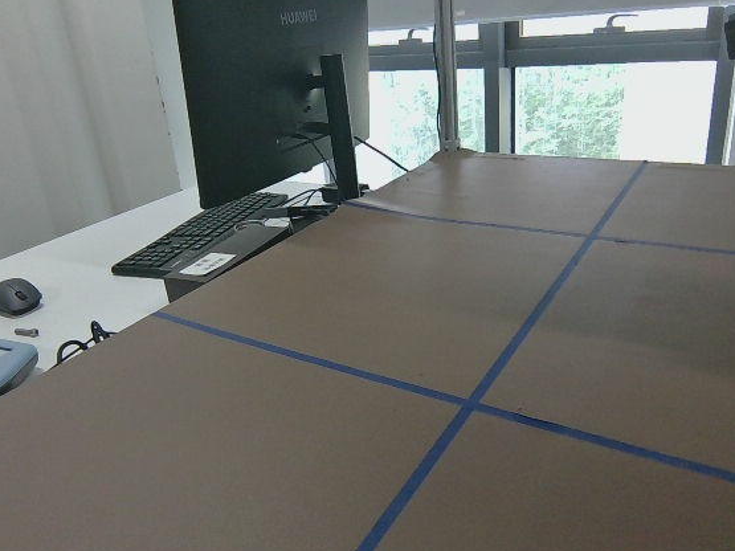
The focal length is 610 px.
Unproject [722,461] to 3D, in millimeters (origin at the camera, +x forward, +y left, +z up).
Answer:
(426, -246, -129)

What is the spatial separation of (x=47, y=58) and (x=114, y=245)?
1245mm

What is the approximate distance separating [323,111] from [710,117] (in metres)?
1.637

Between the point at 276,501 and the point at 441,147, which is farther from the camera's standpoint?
the point at 441,147

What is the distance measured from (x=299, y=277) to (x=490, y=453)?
1.251 ft

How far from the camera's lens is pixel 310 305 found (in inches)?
27.51

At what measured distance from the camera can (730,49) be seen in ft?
1.697

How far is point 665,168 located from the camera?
104.3 cm

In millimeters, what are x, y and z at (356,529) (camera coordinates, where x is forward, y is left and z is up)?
(402, 7, -164)

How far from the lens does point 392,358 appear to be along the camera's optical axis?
58.4 centimetres

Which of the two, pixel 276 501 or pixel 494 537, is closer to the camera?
pixel 494 537

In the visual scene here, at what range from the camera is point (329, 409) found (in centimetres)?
52.0

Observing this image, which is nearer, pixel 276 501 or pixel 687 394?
pixel 276 501

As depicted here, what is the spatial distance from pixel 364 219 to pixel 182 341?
38.7cm

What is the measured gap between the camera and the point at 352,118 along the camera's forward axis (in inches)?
47.53

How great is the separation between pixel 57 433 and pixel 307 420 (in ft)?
0.702

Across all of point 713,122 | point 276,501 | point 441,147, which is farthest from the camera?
point 713,122

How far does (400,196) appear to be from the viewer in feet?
3.398

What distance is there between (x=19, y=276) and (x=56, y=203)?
131.7 centimetres

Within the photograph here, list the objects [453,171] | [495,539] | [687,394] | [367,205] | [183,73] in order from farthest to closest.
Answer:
[453,171] > [367,205] > [183,73] > [687,394] > [495,539]

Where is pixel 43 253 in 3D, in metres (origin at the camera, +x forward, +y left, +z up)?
(1.168, 0.616, 0.042)

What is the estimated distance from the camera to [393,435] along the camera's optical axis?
1.584ft

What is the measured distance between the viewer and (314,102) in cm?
109.6
